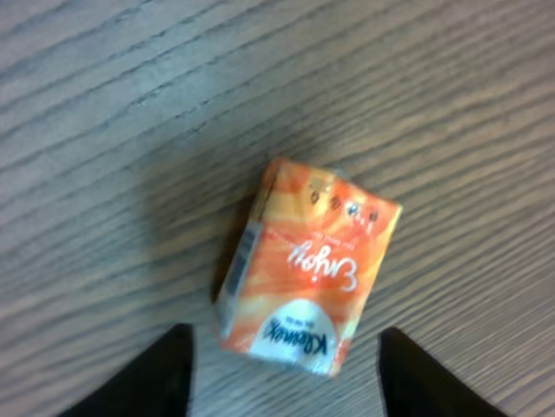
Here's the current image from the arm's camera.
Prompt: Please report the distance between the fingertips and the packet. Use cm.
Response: 4.8 centimetres.

